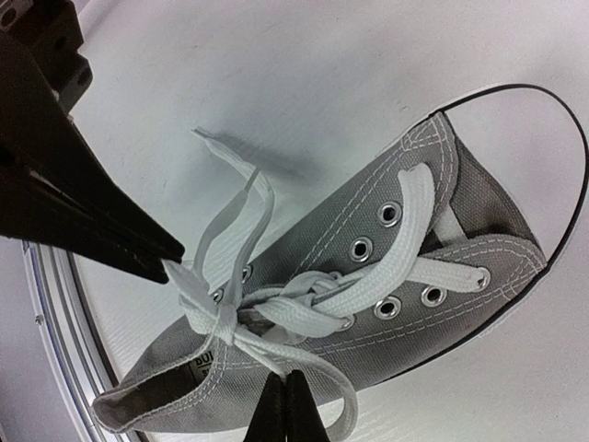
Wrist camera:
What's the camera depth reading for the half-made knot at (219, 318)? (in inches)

around 3.6 in

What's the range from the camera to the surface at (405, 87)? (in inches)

around 6.0 in

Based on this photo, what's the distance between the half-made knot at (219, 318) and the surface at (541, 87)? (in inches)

around 7.4 in

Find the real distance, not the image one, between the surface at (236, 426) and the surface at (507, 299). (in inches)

around 5.0 in

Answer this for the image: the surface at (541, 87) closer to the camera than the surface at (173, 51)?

yes

